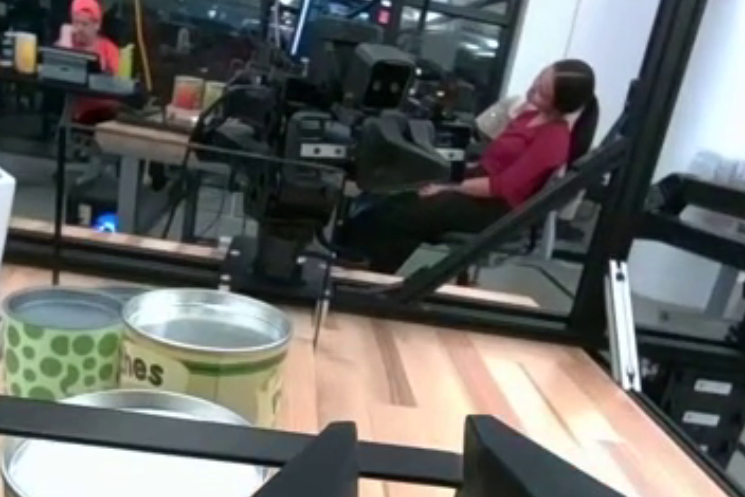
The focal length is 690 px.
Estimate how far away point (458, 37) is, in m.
4.123
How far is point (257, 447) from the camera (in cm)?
12.0
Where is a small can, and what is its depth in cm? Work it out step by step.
Location: (204, 335)
Opposite edges: (126, 330), (280, 368)
Span in the image = √((280 - 126)² + (368 - 330)²) = 159 px
True span ≈ 6.1 cm
Depth = focal length · true span / span in the image = 690 · 6.1 / 159 = 26.5 cm
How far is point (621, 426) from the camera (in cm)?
61.5
